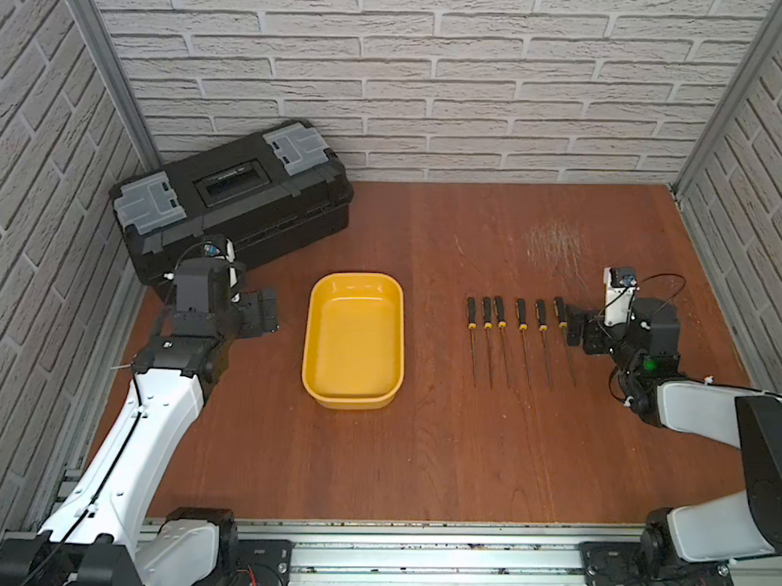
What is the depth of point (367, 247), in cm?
112.6
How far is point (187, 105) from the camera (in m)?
1.121
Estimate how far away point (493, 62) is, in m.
1.038
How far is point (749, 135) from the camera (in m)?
1.052
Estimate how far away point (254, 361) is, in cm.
96.2
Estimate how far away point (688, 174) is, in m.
1.216
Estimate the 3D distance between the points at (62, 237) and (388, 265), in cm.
57.4
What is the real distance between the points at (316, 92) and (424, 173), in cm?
30.9
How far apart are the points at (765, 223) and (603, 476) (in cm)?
55.0
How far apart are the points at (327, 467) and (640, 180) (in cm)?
92.6
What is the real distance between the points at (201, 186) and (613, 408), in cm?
81.1
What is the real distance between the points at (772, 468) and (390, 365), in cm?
58.4
